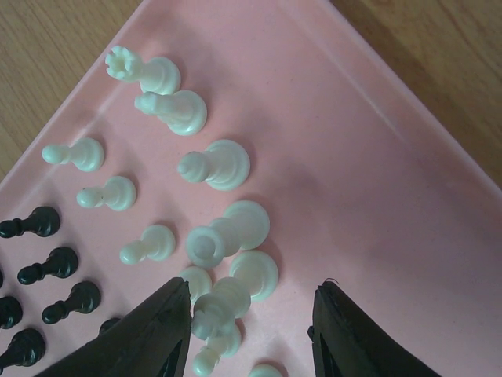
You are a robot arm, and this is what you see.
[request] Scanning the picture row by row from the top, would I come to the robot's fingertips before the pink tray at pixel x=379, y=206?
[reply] no
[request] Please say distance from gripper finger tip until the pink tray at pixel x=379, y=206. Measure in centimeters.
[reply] 5.2 cm
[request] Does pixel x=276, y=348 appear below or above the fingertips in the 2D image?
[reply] below
